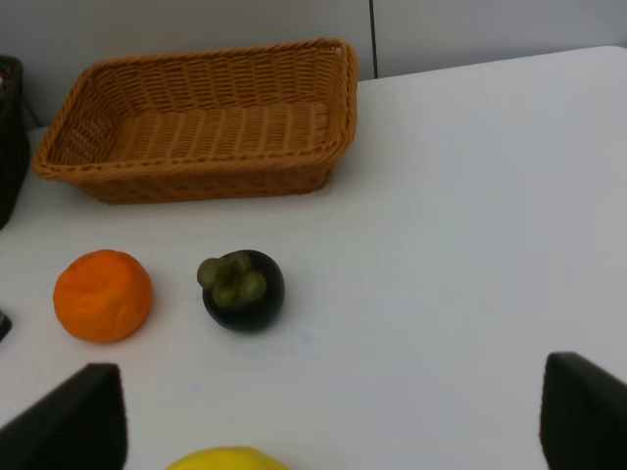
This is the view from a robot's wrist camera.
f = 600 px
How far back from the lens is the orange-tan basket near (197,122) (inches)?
It's 26.3 inches away.

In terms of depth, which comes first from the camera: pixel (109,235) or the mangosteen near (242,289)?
The mangosteen near (242,289) is nearer.

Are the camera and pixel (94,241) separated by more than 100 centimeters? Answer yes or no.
No.

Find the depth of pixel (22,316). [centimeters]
Around 50.1 centimeters.

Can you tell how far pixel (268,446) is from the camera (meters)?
Somewhere near 0.393 meters.

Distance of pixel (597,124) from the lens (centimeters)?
Maybe 56.8 centimeters.

